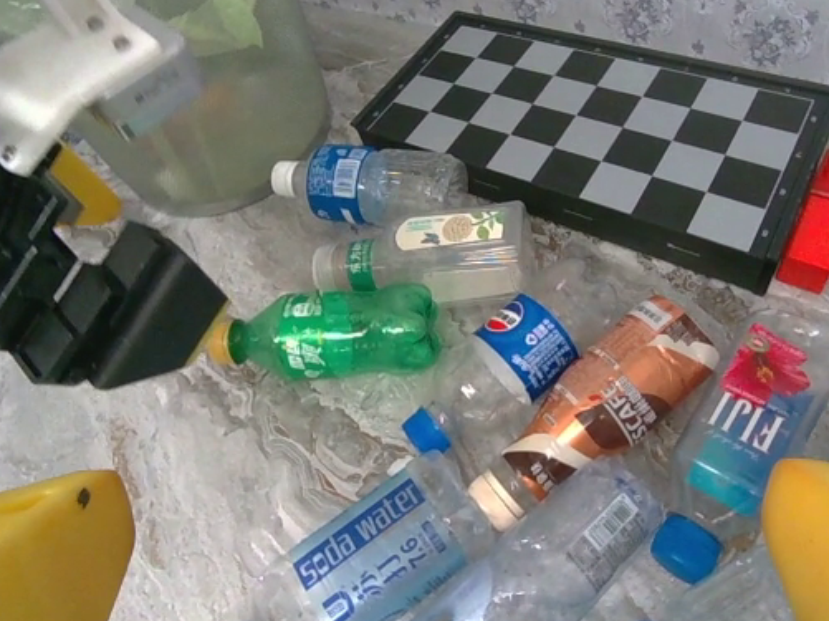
Q: If this image were displayed normally, would the red block near (814,244) show up on the right or left half?
A: right
Q: If the checkerboard near (679,159) and the red block near (814,244) were moved into a crowded drawer, which would need the smaller clear patch, the checkerboard near (679,159) or the red block near (814,244)?
A: the red block
Q: Would you need to subtract from the checkerboard near (679,159)'s x-coordinate to reach the centre's x?
A: yes
Q: Turned a quarter turn clockwise, would the green bottle near (311,335) sit above the red block near (814,244) in the picture?
A: yes
Q: Answer true or false: the checkerboard near (679,159) would be the longer one if set beside the red block near (814,244).
A: true
